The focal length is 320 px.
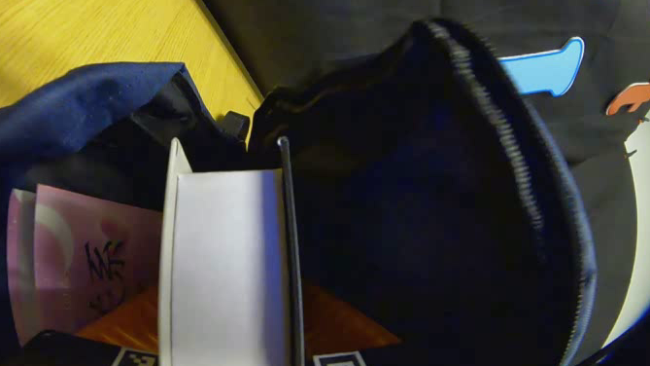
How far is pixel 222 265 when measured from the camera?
0.09m

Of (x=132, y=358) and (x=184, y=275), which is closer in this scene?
(x=132, y=358)

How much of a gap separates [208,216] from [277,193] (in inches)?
0.93

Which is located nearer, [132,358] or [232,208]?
[132,358]

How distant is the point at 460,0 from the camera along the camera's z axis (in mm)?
293

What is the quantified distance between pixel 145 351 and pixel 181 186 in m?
0.06

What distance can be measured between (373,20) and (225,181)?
339 mm

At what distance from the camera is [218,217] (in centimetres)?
9.3

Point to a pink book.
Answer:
(77, 255)

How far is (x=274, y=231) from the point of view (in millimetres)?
94

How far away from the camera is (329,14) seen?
0.33 m

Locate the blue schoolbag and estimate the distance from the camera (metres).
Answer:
(9, 148), 0.065 metres

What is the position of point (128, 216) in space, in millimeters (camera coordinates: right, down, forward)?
(-104, 24, 143)

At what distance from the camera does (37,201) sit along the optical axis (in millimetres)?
89

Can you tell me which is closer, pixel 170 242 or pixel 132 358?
pixel 132 358

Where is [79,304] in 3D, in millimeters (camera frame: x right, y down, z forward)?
(-108, 72, 103)

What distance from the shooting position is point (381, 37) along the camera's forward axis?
1.163 feet

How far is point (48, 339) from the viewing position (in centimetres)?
5.1

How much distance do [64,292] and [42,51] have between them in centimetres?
17.0
